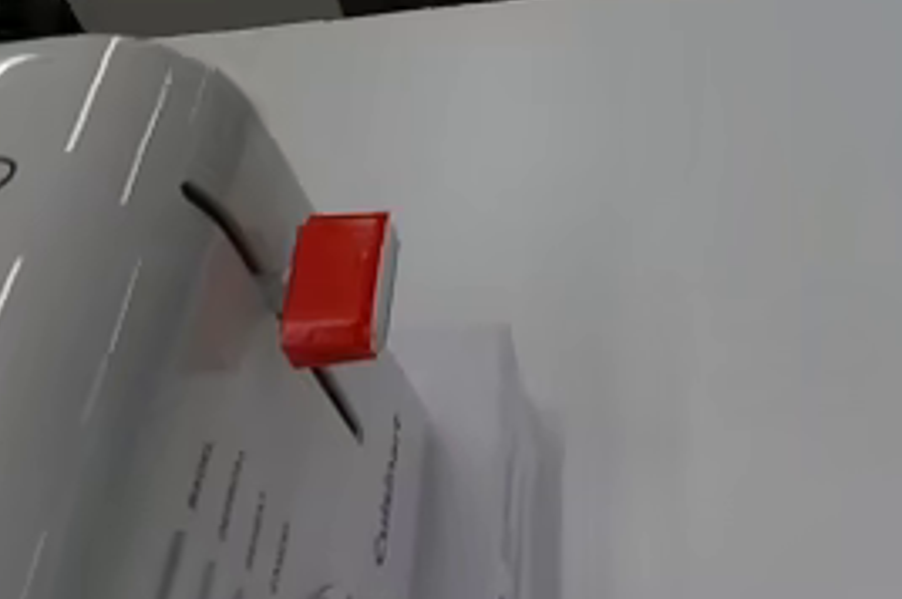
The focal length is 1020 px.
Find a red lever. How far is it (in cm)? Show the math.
Location: (341, 287)
Endpoints: (288, 284), (388, 294)
Size in the image = sqrt((388 - 288)**2 + (294 - 284)**2) = 100 px
Real size ~ 2.2 cm
Distance = focal length * real size / size in the image = 1020 * 2.2 / 100 = 22.4 cm
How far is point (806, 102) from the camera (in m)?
0.484
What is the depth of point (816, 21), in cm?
51.6
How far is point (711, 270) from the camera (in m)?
0.437
